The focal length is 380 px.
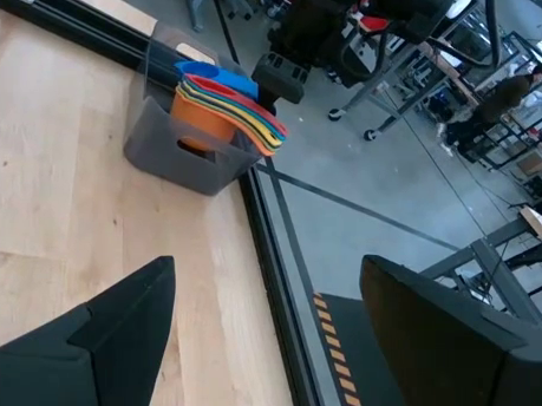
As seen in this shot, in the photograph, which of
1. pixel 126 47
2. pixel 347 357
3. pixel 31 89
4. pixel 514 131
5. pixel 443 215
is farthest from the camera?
pixel 514 131

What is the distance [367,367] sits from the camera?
1794mm

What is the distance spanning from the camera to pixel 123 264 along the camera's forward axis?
0.306m

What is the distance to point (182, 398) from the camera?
27.3 cm

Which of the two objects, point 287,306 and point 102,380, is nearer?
point 102,380

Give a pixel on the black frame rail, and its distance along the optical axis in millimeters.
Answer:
[76,27], 432 millimeters

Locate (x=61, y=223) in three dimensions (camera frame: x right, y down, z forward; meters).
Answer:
(-0.169, 0.017, 0.290)

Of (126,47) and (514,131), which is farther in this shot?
(514,131)

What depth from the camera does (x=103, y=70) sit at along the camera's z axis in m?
0.446

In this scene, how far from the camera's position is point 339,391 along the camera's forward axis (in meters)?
1.586

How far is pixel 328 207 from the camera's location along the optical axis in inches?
100.56

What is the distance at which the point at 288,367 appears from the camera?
35.4cm

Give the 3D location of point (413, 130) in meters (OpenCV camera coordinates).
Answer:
(1.830, -0.941, 5.170)

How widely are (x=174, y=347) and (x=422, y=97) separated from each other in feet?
12.514

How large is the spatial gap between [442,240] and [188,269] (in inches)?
139.35

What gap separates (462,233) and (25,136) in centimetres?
422.4

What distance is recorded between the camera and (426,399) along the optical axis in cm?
8.0

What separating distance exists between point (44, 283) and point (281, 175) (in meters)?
2.187
